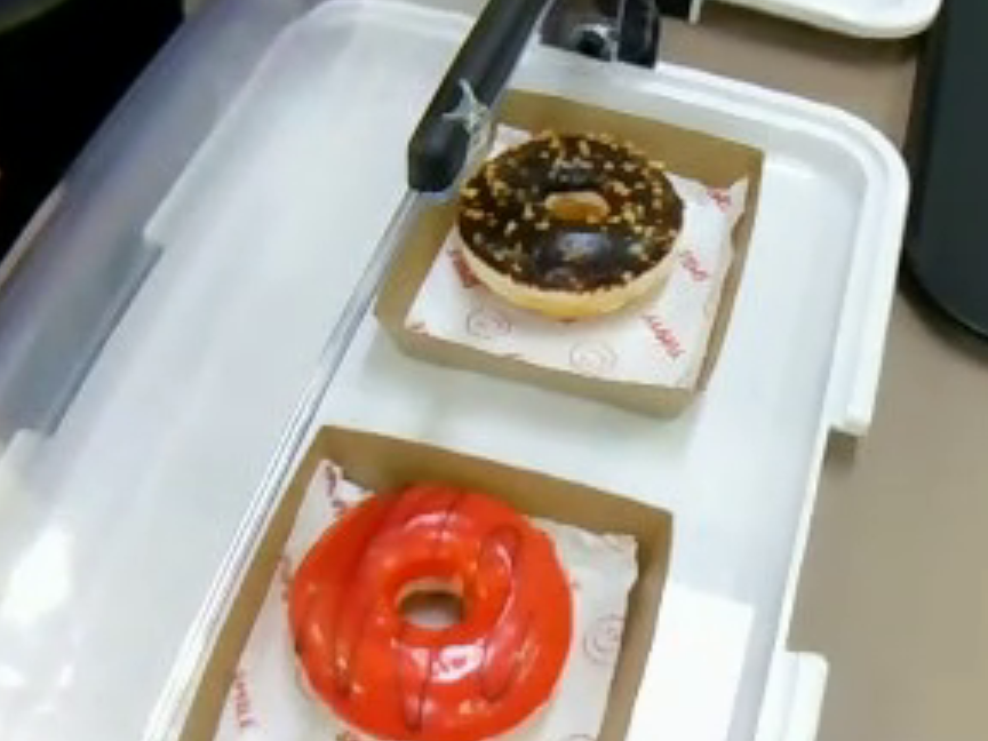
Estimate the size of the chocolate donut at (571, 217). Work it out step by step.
Real size ≈ 9.1 cm
Edges: (457, 226), (680, 226)
Size in the image = 680 - 457 = 223 px
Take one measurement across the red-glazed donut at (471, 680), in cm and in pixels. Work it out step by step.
Real size ≈ 9.1 cm
Edges: (289, 615), (571, 615)
Size in the image = 571 - 289 = 282 px
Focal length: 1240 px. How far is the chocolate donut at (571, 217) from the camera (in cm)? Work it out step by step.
Depth = focal length * real size / size in the image = 1240 * 9.1 / 223 = 50.6 cm
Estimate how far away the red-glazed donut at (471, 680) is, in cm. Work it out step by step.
Depth = focal length * real size / size in the image = 1240 * 9.1 / 282 = 40.0 cm
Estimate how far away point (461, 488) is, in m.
0.417
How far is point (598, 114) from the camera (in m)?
0.538
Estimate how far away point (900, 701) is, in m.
0.436
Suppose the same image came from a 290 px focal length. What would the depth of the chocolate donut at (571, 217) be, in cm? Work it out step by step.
Depth = focal length * real size / size in the image = 290 * 9.1 / 223 = 11.8 cm
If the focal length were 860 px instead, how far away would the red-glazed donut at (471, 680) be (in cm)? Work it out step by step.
Depth = focal length * real size / size in the image = 860 * 9.1 / 282 = 27.8 cm
